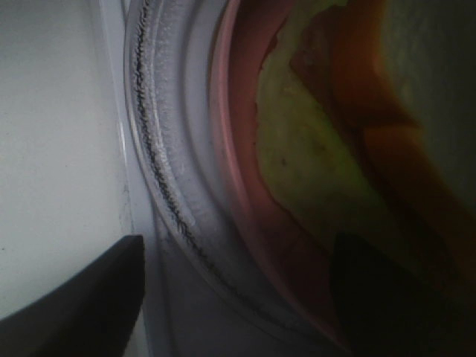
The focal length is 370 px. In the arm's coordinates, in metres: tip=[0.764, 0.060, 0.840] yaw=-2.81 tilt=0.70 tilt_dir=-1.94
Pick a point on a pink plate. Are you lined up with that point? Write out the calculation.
Pink plate: pixel (238, 193)
Going straight down, the gripper lands at: (199, 253)
Offset right in the image ≈ -0.002 m
Offset up in the image ≈ 0.022 m
Image right, in the arm's axes = (cos(yaw), sin(yaw)) = (cos(-2.81), sin(-2.81)) = (-0.946, -0.326)
Image up, in the arm's axes = (-sin(yaw), cos(yaw)) = (0.326, -0.946)
Move = offset right × image right + offset up × image up = -0.002 × (-0.946, -0.326) + 0.022 × (0.326, -0.946) = (0.009, -0.020) m
Goal = tip + move = (0.764, 0.060) + (0.009, -0.020) = (0.773, 0.040) m
Length of the move = √(0.009² + (-0.020)²) = 0.022 m
Lined up (within 0.02 m)? 0.022 ≥ 0.02, so no
